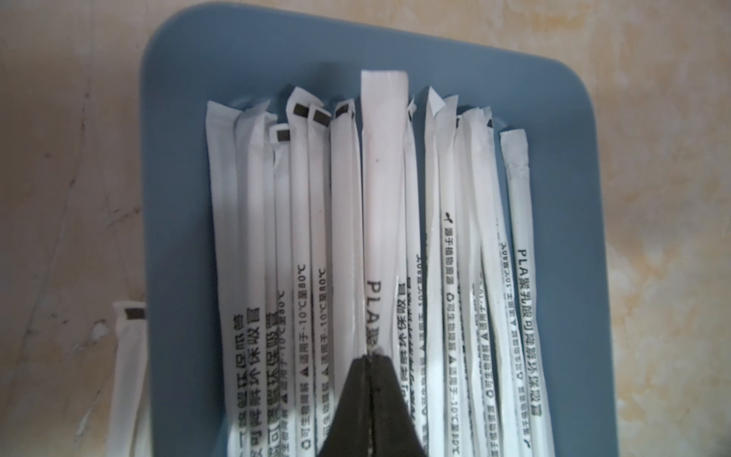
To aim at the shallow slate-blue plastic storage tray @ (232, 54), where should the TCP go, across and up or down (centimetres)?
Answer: left: 5.0, up: 9.8
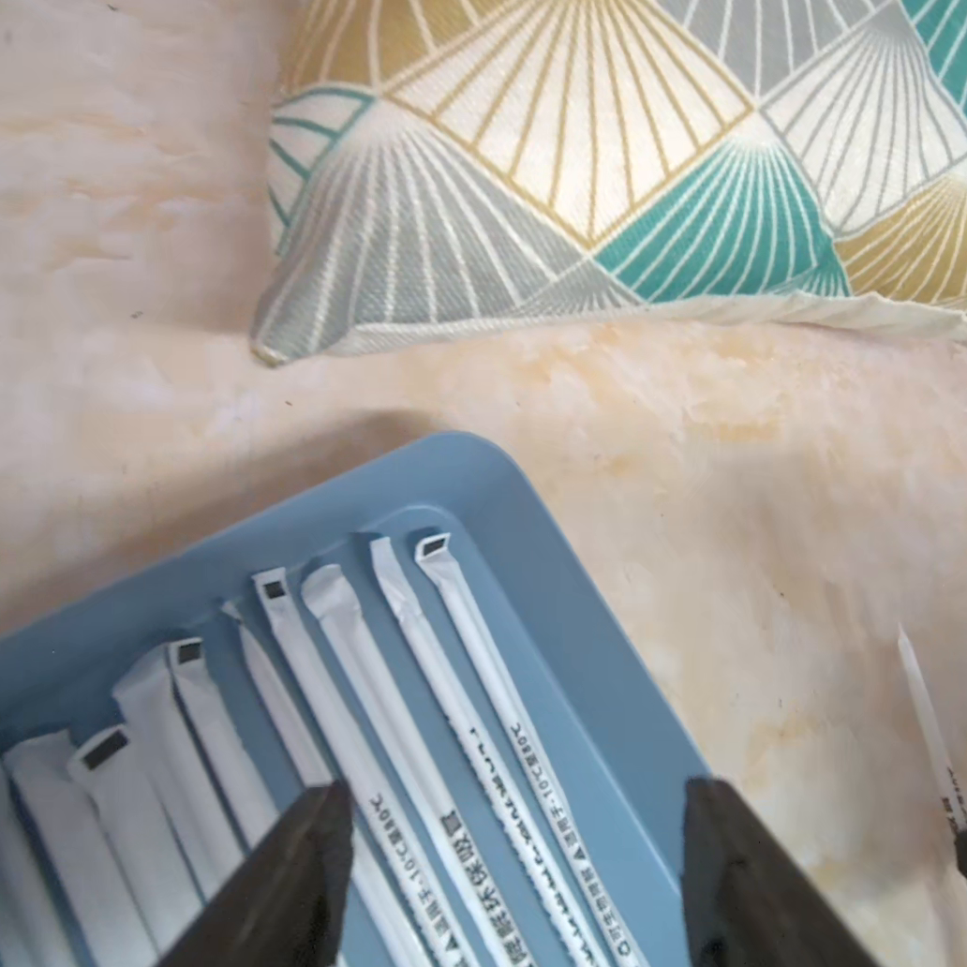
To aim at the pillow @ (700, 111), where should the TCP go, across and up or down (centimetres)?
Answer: right: 5.8, up: 9.0
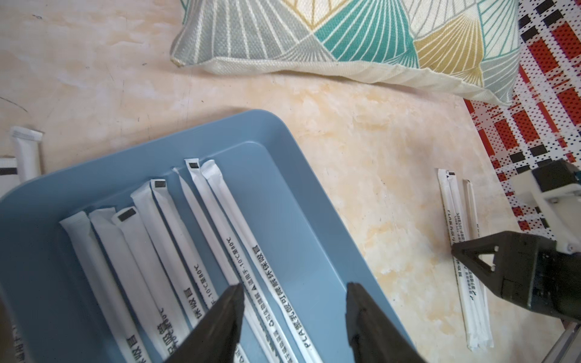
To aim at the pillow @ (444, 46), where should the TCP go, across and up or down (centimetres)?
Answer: right: 16.0, up: 10.9
